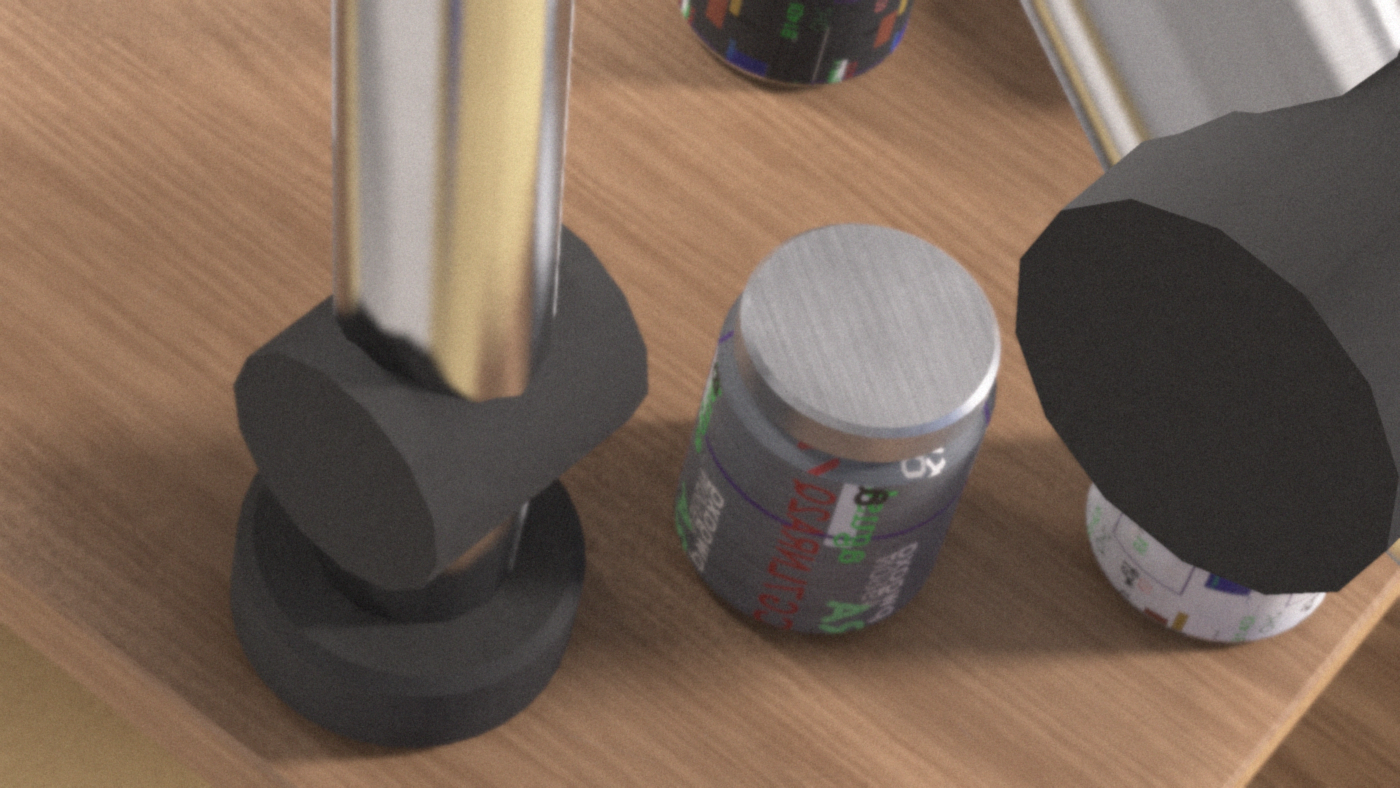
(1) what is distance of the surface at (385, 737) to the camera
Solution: 1062 mm
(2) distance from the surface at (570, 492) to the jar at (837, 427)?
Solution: 120 mm
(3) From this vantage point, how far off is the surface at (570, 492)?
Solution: 1128 mm
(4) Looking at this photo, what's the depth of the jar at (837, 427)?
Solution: 1034 mm
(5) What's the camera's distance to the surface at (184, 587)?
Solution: 1089 mm
